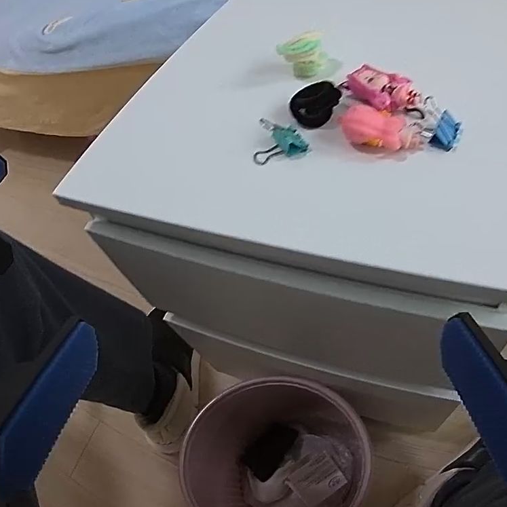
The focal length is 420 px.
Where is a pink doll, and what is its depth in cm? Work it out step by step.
Position in the image: (365, 126)
Endpoints: (340, 122), (421, 134)
Size in pixels = √((421 − 340)² + (134 − 122)²) = 82 px
Actual size ≈ 5.2 cm
Distance from the camera = focal length × actual size ÷ size in pixels = 420 × 5.2 ÷ 82 = 26.6 cm
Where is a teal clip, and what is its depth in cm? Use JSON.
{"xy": [290, 142], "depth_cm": 26.9}
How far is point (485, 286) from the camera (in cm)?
18.1
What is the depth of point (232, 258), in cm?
28.4
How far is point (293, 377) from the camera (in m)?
0.449
